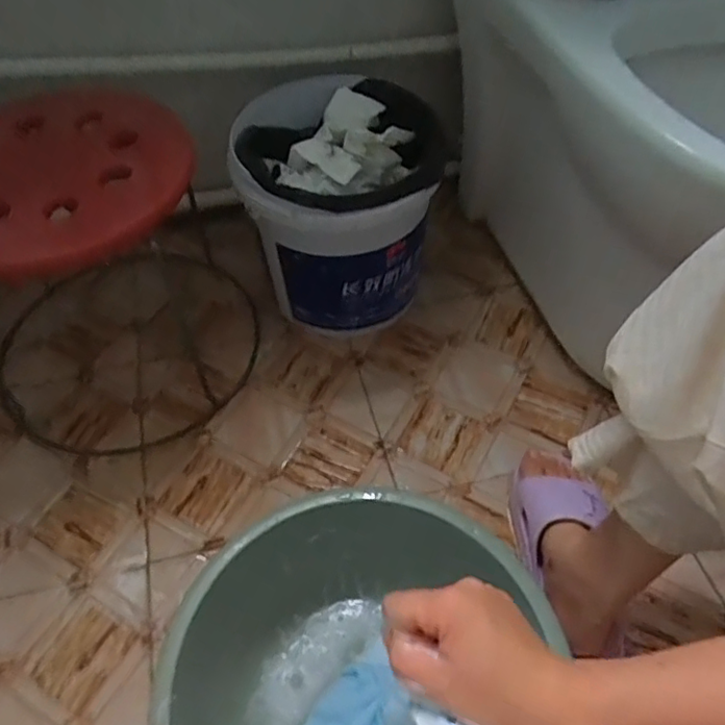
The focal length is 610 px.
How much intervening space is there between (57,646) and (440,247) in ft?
2.390

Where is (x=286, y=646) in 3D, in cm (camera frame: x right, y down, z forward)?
(-7.8, 29.2, 62.8)

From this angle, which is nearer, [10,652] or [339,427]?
[10,652]

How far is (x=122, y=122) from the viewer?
682mm

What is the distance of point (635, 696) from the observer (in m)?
0.307

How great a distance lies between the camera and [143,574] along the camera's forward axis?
67.9 cm

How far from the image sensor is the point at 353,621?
0.642 m

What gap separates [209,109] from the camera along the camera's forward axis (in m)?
0.882

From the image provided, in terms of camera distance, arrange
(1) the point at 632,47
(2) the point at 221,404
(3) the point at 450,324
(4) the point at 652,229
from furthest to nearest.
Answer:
(3) the point at 450,324 > (2) the point at 221,404 > (1) the point at 632,47 > (4) the point at 652,229

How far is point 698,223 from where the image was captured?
571 millimetres

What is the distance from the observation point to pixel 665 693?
0.999ft

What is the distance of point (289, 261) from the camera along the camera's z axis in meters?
0.775

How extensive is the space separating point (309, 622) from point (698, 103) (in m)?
0.682

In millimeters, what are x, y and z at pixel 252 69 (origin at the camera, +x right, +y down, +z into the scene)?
(-155, -413, 862)

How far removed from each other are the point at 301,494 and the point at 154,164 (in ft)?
1.332

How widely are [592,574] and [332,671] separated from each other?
274 millimetres

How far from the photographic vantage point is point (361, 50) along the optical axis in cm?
86.8

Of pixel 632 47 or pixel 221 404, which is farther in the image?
pixel 221 404

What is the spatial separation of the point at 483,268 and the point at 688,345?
0.577 metres

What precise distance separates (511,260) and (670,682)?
0.799 m

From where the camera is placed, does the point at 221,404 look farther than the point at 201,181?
No

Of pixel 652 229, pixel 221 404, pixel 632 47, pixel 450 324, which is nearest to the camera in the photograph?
pixel 652 229

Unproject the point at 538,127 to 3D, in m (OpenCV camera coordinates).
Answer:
(0.213, -0.285, 0.743)
